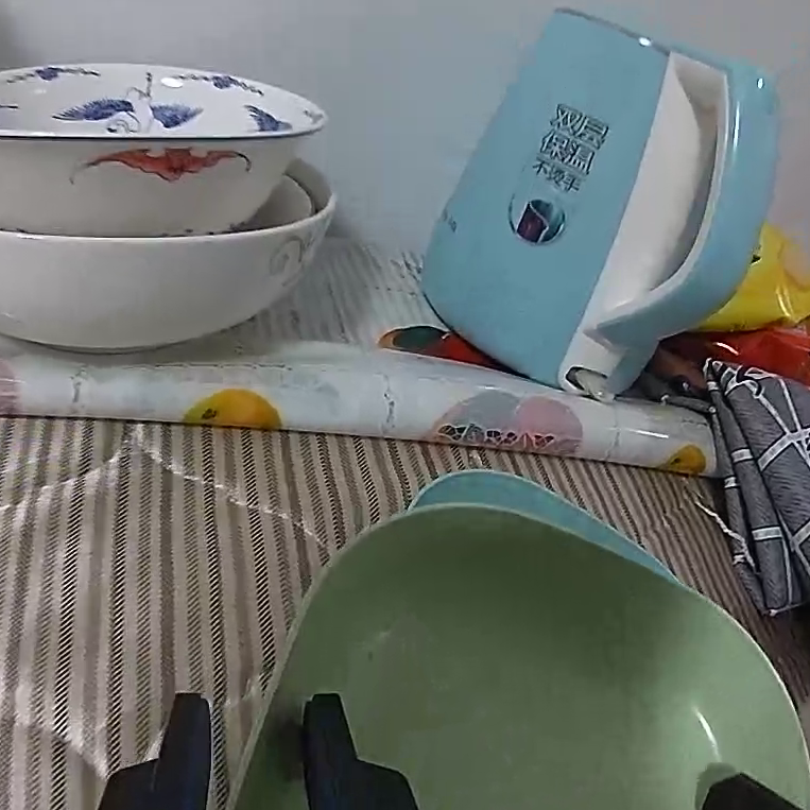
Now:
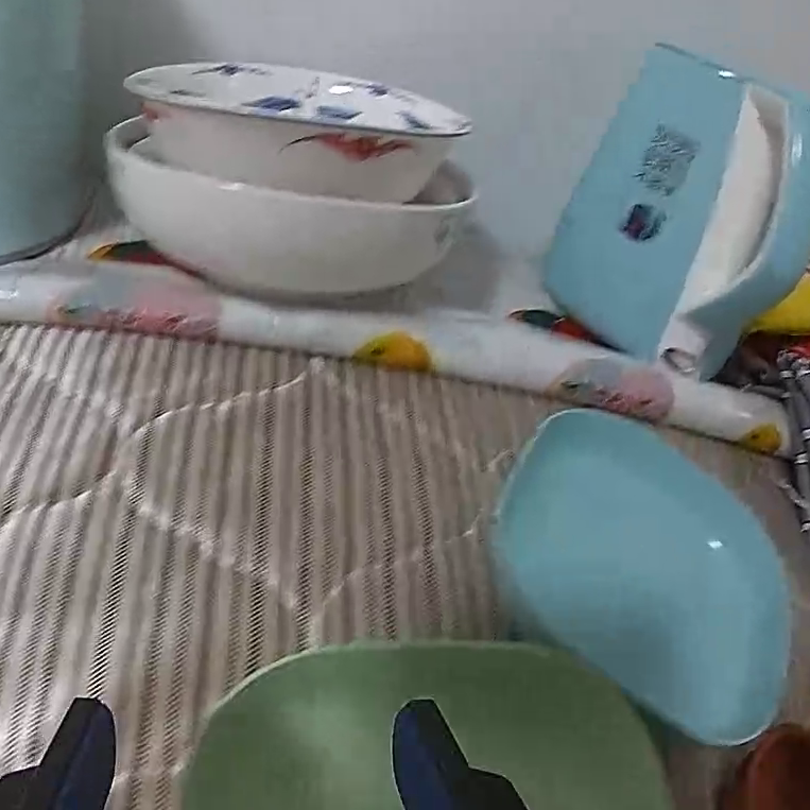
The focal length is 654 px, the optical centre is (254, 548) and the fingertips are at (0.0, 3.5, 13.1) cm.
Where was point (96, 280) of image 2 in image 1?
out of view
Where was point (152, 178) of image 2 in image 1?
out of view
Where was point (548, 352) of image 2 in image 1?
[424, 393]
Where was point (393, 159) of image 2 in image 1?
[221, 173]
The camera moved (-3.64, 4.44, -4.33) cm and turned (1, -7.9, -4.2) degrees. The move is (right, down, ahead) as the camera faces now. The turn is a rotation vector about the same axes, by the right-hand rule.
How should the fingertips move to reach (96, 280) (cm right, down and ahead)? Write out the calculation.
Same point in image 1: out of view, so can't triangulate
Depth by eye ~ 28.4 cm
Right of the camera ~ -7.5 cm
Down from the camera ~ -12.6 cm
From the fingertips = (right, down, depth) - fingertips = (-7.5, -12.6, 28.4) - (0.0, 3.5, 13.1) = (-7.5, -16.1, 15.3) cm
Would closing now pinch that exact spot? no
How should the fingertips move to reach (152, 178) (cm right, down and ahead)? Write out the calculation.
Same point in image 1: out of view, so can't triangulate
Depth by eye ~ 24.6 cm
Right of the camera ~ -4.4 cm
Down from the camera ~ -15.9 cm
From the fingertips = (right, down, depth) - fingertips = (-4.4, -15.9, 24.6) - (0.0, 3.5, 13.1) = (-4.4, -19.4, 11.5) cm
Would closing now pinch that exact spot? no
